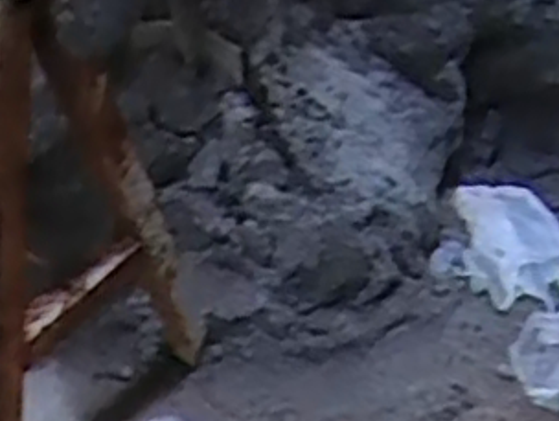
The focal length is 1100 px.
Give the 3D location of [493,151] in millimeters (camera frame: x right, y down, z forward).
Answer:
(392, -108, 2053)

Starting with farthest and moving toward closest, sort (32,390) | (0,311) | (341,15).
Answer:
1. (341,15)
2. (32,390)
3. (0,311)

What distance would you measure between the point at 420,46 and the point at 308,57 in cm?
24.3

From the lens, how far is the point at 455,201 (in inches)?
77.78

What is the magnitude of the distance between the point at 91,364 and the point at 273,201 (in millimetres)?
402

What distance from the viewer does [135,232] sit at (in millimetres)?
1531

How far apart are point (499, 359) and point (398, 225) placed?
26.7cm

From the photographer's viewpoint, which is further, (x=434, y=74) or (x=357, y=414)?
(x=434, y=74)

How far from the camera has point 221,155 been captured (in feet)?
5.865

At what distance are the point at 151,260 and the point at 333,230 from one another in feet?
1.157

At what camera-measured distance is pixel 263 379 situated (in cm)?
175.1

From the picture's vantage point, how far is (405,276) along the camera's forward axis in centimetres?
184.4

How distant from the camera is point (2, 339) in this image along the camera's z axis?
135.4 centimetres

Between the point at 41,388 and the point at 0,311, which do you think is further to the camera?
the point at 41,388

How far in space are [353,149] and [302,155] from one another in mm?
96

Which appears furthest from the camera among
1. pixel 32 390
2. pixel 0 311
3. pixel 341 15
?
pixel 341 15

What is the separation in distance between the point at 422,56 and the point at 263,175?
15.33 inches

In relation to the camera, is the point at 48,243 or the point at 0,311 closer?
the point at 0,311

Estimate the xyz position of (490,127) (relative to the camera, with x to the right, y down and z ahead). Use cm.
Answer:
(38.2, -15.1, 203.1)

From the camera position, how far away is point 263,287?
1765mm

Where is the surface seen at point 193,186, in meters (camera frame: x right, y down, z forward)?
(-0.139, -0.039, 1.791)

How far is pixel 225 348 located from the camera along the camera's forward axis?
1765 millimetres

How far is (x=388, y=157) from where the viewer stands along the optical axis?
1.868m
